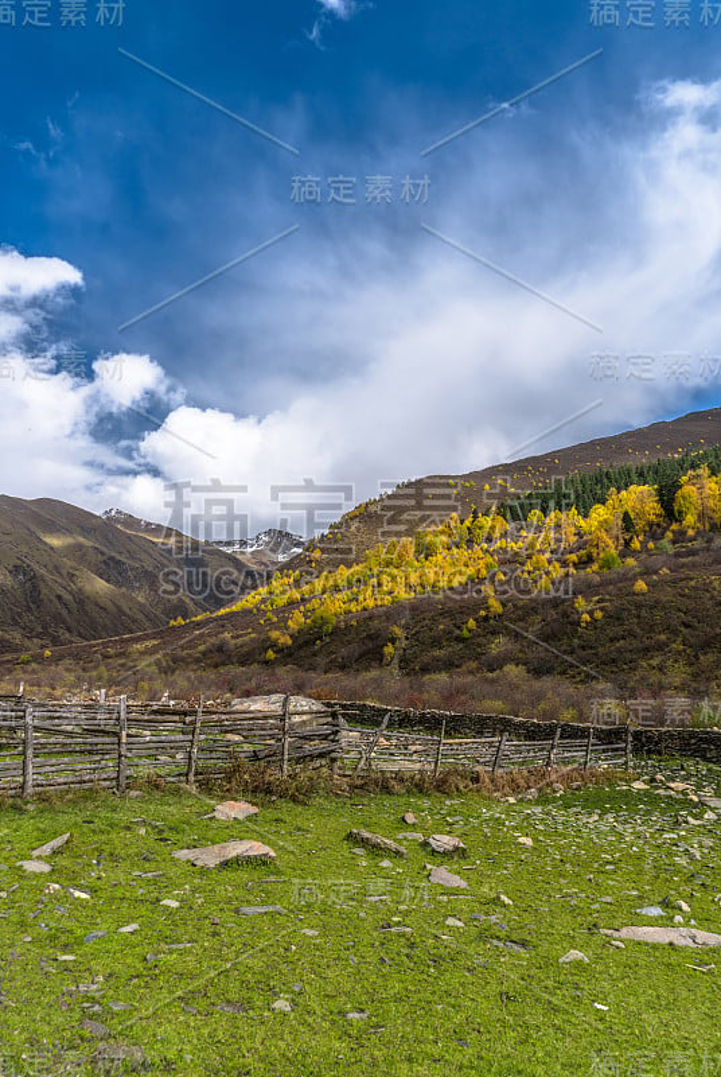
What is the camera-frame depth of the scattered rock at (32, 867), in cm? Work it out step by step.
Edges: (17, 864), (51, 867)
Real size across the line of sight ≈ 35.8 cm
Size in pixels = √((51 − 17)² + (867 − 864)²) = 34 px
Focal length ≈ 530 px
Distance from the camera = focal length × real size ÷ size in pixels = 530 × 35.8 ÷ 34 = 558.1 cm
